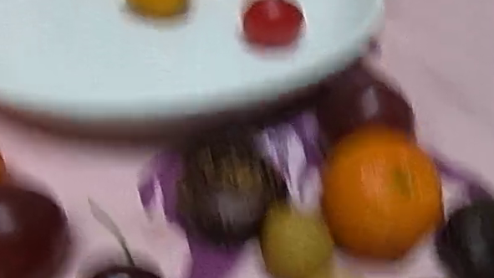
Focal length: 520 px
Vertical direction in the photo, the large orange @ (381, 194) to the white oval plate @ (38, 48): up.
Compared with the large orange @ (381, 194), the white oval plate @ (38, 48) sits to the left in the photo.
